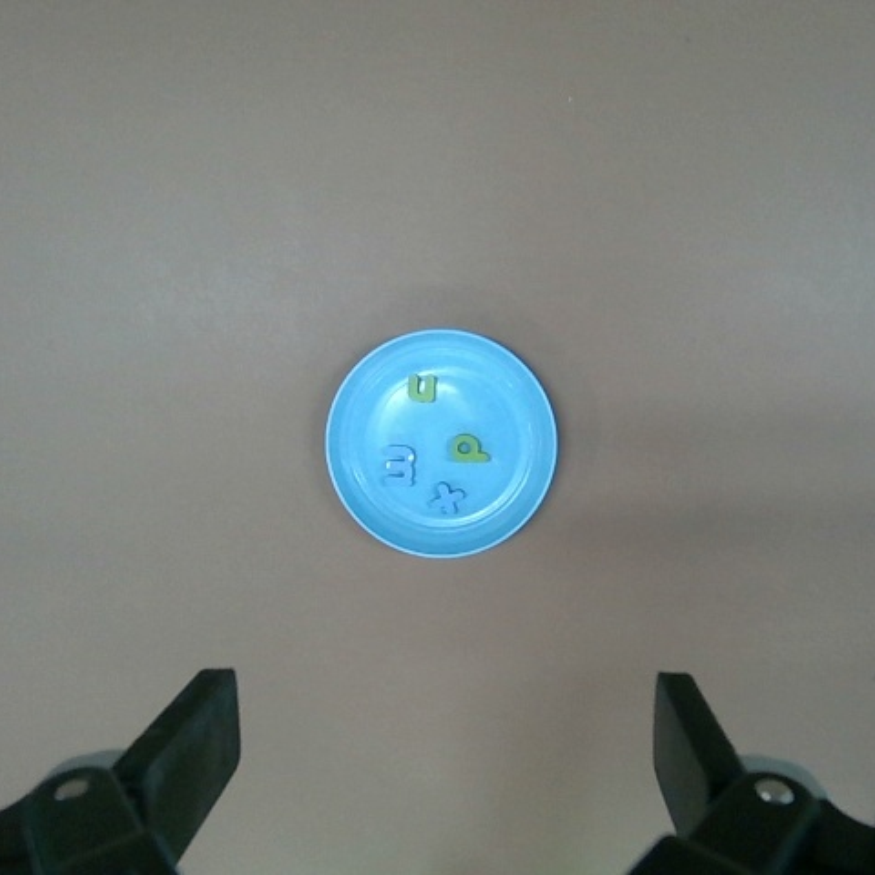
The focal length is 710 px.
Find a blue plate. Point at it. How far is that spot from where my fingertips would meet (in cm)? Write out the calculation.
Where the fingertips would meet: at (446, 712), depth ≈ 16.4 cm
Blue plate: at (442, 432), depth ≈ 63.1 cm
Forward = object depth − fingertip depth = 63.1 − 16.4 = 46.7 cm
Right of the fingertips ≈ -3.3 cm
Down from the fingertips ≈ -7.3 cm
Straight-line distance = √(forward² + right² + down²) = √(46.7² + (-3.3)² + (-7.3)²) = 47.4 cm
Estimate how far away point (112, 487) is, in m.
0.637
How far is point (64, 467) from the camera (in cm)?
63.4
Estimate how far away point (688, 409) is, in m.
0.638
